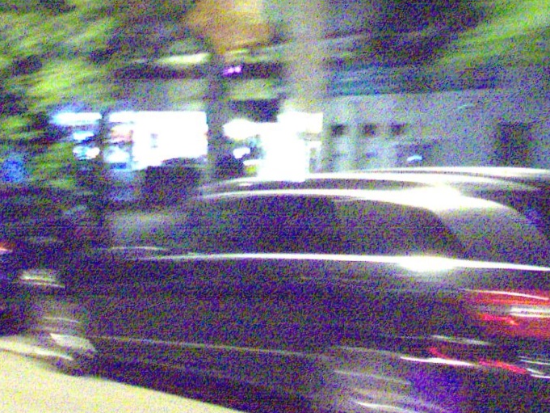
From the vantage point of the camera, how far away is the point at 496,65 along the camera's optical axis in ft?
51.9

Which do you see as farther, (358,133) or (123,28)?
(358,133)

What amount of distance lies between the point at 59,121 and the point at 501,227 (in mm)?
9844

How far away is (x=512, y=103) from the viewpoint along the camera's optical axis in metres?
21.2

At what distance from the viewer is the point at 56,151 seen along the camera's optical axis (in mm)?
12325

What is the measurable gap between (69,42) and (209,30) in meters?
2.00

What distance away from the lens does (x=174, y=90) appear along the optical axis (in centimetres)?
2579

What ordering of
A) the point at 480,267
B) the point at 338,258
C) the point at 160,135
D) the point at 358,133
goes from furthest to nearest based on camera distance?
the point at 358,133 > the point at 160,135 > the point at 338,258 > the point at 480,267

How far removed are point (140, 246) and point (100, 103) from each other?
413cm

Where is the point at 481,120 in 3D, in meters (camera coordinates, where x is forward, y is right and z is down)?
(21.83, 5.51, -2.25)

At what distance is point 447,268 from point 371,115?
20228 millimetres

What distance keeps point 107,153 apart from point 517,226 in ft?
27.5

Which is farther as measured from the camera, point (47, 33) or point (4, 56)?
point (4, 56)

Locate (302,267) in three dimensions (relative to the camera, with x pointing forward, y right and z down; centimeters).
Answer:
(477, 16, 34)

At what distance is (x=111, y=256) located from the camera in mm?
5960

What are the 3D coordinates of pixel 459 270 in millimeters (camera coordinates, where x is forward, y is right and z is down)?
(4219, 944, 314)

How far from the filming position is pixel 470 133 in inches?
869

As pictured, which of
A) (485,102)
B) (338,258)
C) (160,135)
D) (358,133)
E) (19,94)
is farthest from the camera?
(358,133)

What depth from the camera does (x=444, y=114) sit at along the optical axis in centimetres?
2251

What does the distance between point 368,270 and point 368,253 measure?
168mm

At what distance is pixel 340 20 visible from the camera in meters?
16.9

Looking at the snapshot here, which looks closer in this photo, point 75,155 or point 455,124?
point 75,155

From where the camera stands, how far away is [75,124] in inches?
458
